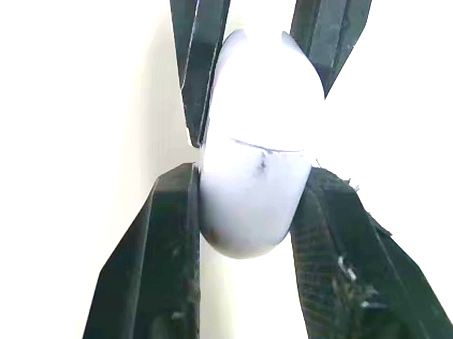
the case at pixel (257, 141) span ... 1.8 in
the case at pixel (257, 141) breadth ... 0.8 in
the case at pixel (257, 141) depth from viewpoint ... 2.7 in
